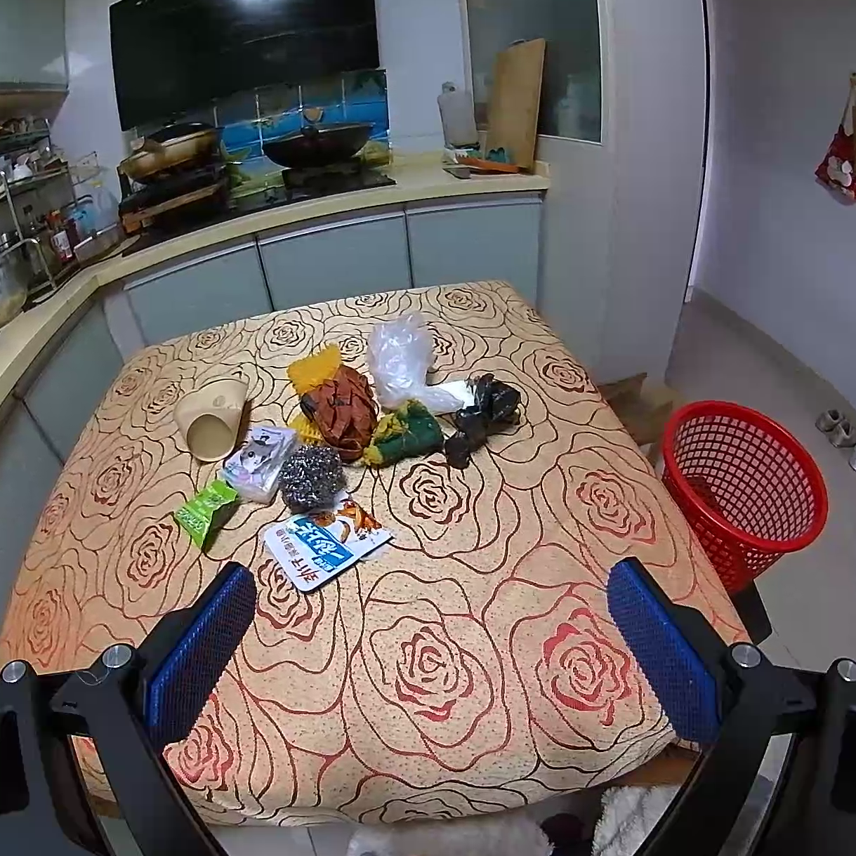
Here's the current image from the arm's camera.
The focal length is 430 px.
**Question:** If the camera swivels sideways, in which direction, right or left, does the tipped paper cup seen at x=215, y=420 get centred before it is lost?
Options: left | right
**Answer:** left

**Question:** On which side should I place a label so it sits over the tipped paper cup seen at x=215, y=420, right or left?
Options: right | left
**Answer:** left

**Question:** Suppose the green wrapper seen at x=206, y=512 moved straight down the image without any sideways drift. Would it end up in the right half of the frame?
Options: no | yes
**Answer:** no

